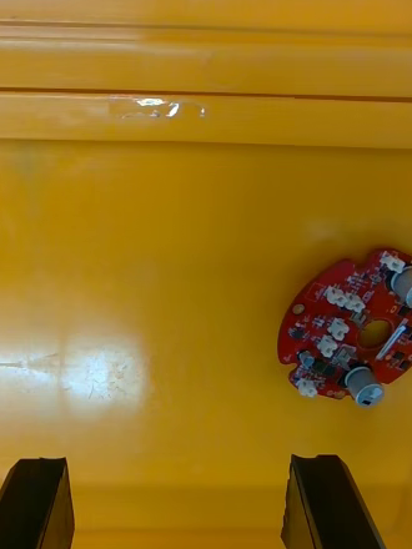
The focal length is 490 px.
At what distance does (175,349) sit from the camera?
0.892 ft

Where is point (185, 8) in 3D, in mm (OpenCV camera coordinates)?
(-8, -111, 197)

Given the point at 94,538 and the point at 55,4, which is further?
the point at 94,538

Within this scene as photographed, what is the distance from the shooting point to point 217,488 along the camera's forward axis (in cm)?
32.1

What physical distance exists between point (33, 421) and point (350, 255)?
7.97 inches

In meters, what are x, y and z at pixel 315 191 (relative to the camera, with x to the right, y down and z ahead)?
(0.052, -0.040, 0.236)

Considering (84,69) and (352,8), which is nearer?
(84,69)

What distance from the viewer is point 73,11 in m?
0.195

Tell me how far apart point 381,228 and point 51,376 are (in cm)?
19.3

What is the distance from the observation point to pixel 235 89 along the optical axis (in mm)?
153

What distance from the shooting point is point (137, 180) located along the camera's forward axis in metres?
0.228

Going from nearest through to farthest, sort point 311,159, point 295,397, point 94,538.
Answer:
point 311,159, point 295,397, point 94,538

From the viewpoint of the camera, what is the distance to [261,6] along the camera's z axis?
199 mm

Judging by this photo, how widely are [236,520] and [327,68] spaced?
292mm

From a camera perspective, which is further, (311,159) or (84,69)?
(311,159)

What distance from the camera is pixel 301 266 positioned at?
25.3 centimetres

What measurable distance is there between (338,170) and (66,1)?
0.464 ft

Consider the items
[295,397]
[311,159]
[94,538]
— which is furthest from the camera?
[94,538]

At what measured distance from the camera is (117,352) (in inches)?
10.64

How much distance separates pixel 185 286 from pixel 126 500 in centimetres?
16.0

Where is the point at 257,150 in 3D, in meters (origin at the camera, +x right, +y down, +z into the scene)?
(0.024, -0.058, 0.225)

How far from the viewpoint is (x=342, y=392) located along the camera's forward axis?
280mm

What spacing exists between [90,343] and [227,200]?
0.356 ft
